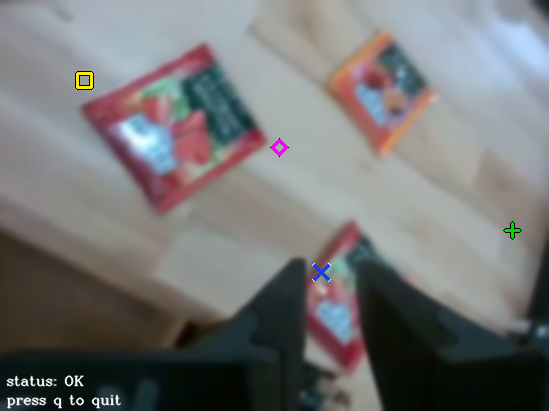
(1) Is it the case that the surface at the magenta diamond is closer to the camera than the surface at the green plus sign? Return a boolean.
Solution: True
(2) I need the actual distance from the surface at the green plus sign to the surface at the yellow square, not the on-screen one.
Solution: ~338 millimeters
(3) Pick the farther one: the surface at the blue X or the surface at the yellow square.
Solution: The surface at the blue X
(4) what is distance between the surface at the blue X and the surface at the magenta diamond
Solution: ~82 millimeters
